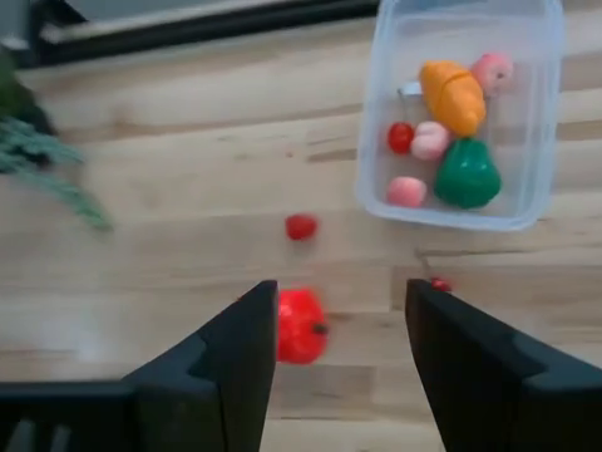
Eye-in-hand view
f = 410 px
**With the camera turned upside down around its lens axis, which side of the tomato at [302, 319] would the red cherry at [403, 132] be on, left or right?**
left

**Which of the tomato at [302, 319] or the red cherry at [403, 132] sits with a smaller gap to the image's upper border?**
the red cherry

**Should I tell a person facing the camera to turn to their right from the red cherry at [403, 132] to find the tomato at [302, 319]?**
yes

